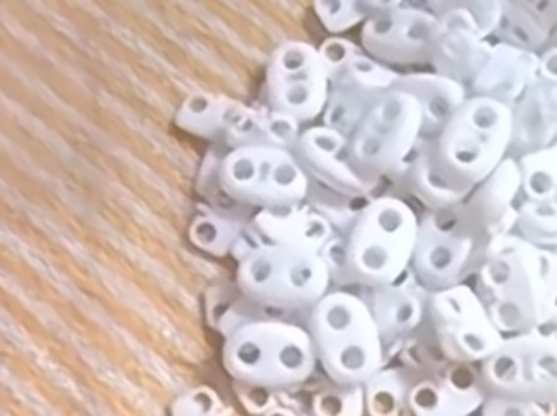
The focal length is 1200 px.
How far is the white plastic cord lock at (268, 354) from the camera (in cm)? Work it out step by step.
Opposite edges: (222, 354), (313, 354)
True span ≈ 2.2 cm
Span in pixels = 313 - 222 = 91 px
Distance from the camera = focal length * true span / span in pixels = 1200 * 2.2 / 91 = 29.0 cm
